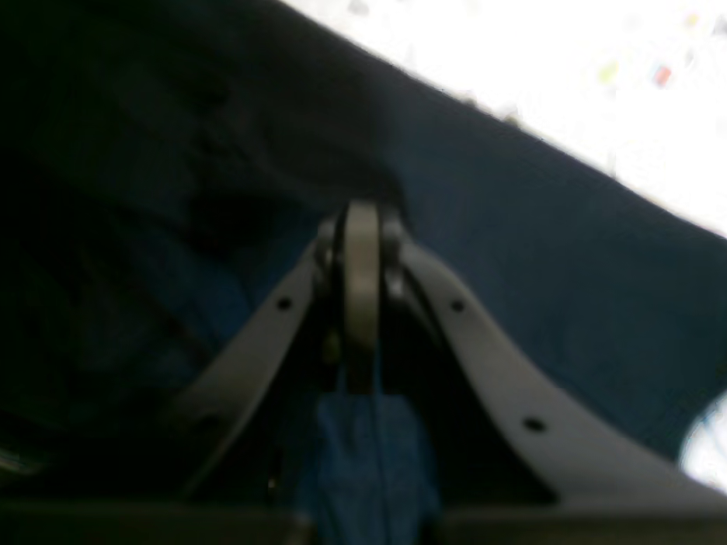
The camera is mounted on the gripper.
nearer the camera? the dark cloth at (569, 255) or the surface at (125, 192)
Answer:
It's the surface at (125, 192).
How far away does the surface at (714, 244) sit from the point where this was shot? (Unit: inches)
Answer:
Maybe 8.1 inches.
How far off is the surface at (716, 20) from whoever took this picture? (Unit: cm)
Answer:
17.5 centimetres.
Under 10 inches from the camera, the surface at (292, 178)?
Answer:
Yes
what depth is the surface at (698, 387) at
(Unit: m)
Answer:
Maybe 0.221 metres.
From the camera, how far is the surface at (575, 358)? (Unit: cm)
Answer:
Estimated at 19.8 centimetres.
